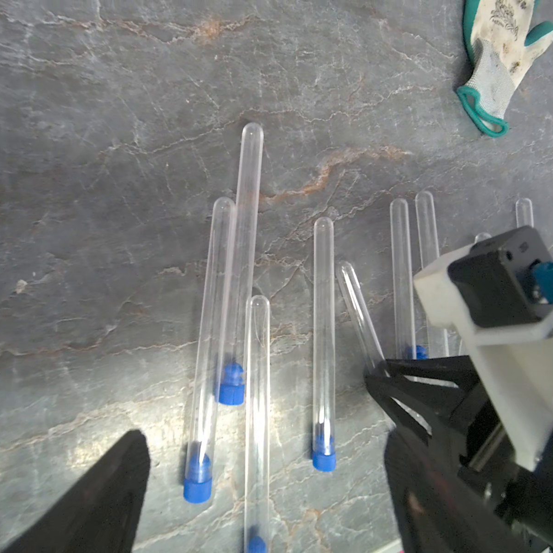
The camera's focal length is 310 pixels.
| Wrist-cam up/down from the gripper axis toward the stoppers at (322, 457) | down |
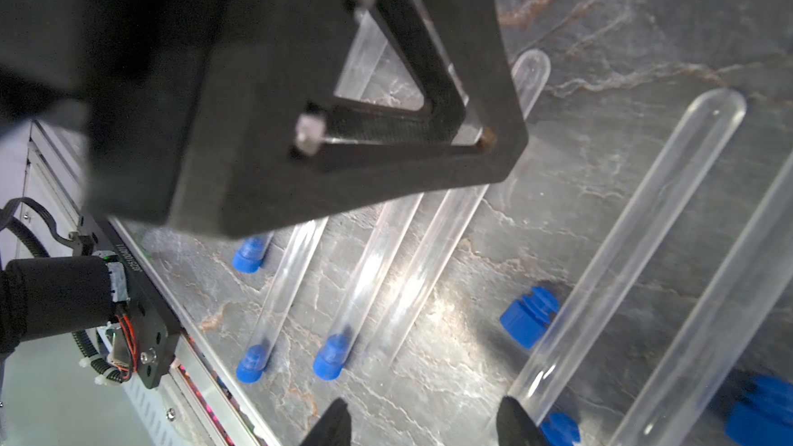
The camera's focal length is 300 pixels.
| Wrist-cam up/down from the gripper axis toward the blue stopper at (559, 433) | down |
